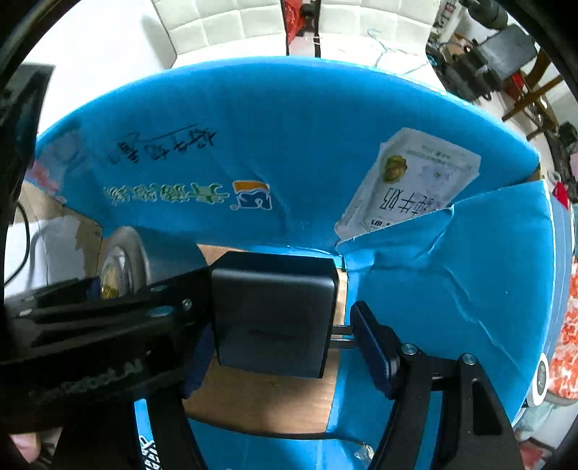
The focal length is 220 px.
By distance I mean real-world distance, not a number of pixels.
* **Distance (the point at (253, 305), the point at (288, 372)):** 38 mm
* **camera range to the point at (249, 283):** 87 mm
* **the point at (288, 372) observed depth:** 93 mm
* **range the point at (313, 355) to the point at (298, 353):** 7 mm
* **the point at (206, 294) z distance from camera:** 94 mm
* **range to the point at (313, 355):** 89 mm
